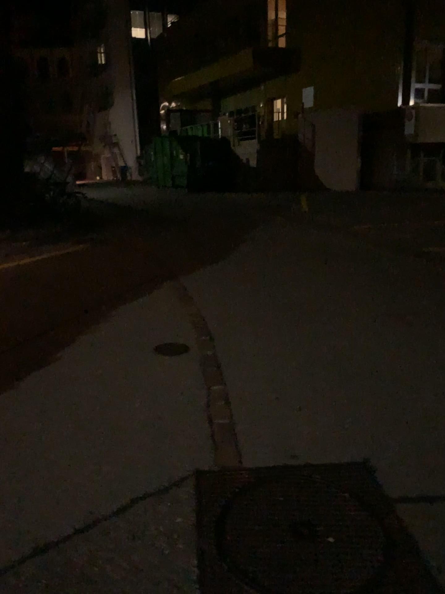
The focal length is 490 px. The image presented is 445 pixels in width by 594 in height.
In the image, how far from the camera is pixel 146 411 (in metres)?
2.87

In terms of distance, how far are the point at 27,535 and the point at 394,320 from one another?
3.37 metres

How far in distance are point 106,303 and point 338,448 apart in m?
3.02

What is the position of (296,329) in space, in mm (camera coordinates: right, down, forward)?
(629, 326, 4141)

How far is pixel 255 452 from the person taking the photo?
97.9 inches

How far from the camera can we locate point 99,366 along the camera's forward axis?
136 inches

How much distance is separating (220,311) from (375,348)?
1524 mm

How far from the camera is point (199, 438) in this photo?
2.61 metres

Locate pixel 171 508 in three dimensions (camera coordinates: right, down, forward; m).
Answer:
(-0.21, 0.92, 2.08)

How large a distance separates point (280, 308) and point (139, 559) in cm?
310

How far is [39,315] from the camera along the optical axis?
448 cm

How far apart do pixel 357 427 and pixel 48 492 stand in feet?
5.21

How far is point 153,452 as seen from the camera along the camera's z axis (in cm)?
246

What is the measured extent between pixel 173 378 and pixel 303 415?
0.93 meters

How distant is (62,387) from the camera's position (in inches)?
123

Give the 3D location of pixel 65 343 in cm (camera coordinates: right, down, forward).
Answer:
(-122, 41, 387)

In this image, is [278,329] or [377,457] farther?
[278,329]

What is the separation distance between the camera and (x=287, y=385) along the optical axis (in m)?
3.18

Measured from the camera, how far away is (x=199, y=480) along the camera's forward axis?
7.41ft
